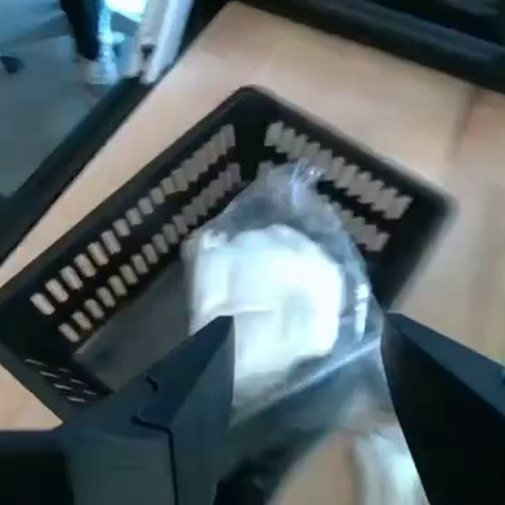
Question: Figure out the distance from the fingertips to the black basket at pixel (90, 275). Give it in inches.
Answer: Looks like 4.0 in.

